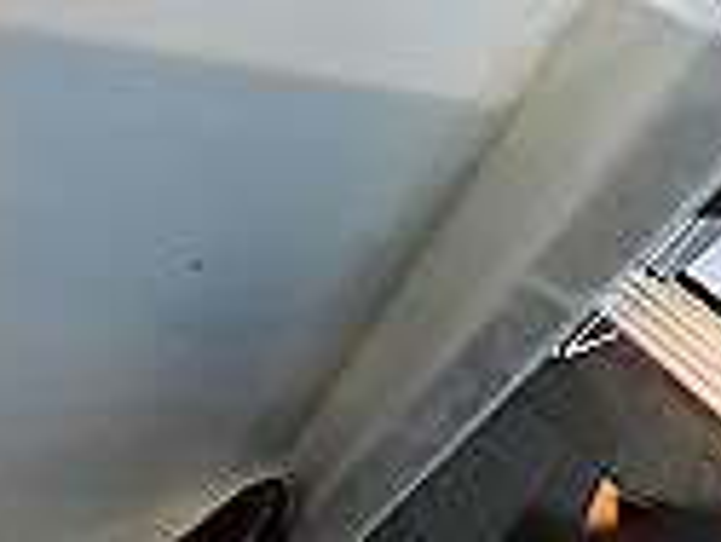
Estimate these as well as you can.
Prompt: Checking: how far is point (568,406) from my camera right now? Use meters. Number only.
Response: 1.875

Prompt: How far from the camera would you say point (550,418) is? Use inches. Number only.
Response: 70.3

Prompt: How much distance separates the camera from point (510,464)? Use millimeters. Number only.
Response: 1538

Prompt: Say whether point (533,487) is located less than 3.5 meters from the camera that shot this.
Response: Yes.

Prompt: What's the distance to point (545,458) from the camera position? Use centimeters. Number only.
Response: 162.8

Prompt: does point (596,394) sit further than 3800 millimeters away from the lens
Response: No.

